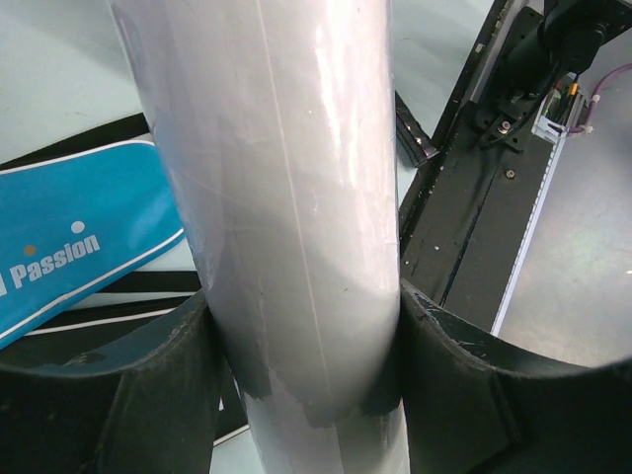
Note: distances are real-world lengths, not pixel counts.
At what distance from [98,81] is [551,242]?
50.6 cm

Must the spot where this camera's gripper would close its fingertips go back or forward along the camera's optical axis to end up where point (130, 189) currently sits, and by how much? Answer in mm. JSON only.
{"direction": "forward", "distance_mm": 181}

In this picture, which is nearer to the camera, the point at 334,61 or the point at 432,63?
the point at 334,61

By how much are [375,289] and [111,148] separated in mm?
316

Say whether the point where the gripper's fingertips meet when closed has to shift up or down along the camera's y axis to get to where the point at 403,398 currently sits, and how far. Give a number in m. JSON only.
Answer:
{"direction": "down", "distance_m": 0.036}

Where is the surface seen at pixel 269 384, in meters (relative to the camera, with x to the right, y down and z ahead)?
(-0.014, 0.041, 0.108)

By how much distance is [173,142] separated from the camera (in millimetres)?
83

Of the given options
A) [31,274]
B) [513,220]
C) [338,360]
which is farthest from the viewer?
[513,220]

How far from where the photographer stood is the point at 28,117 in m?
0.346

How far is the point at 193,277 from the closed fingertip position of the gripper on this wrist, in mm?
228

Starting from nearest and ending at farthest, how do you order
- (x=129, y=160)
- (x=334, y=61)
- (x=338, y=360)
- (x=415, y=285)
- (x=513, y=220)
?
(x=334, y=61) → (x=338, y=360) → (x=129, y=160) → (x=415, y=285) → (x=513, y=220)

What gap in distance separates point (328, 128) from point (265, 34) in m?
0.021

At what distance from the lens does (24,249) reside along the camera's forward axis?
30.6 centimetres

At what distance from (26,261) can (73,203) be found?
57mm

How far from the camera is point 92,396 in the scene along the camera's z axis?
0.055 meters

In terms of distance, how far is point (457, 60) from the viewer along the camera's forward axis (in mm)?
465

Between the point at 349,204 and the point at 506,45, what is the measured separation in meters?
0.501

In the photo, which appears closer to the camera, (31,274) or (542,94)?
(31,274)

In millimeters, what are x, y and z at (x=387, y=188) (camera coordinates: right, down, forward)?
(17, -13, 97)

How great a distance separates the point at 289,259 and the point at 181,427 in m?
0.047

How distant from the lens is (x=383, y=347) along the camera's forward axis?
0.363ft

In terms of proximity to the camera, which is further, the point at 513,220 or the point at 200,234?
the point at 513,220

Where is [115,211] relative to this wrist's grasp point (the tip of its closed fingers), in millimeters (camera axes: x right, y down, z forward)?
(-171, -42, 174)

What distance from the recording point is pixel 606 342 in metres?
0.425

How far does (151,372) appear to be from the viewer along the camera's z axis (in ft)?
0.243

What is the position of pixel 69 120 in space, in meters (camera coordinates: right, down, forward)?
(-0.231, -0.110, 0.353)

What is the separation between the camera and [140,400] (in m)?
0.070
